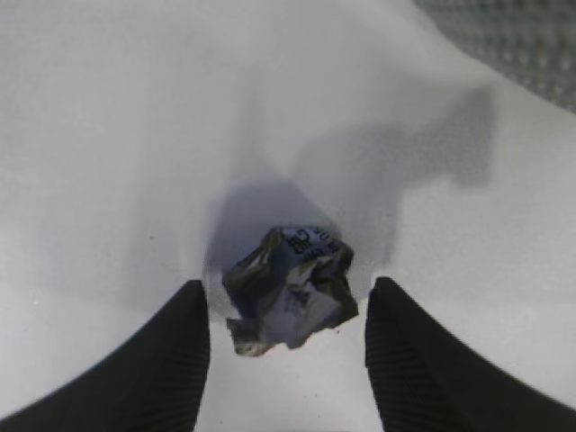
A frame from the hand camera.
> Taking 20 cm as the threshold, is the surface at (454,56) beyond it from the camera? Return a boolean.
false
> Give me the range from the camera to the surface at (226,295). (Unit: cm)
~12.8 cm
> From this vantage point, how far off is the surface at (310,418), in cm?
~14.4 cm
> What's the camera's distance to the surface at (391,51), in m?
~0.114 m
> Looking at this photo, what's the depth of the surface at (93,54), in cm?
~10.7 cm
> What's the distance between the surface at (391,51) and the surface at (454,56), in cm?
~1.7 cm
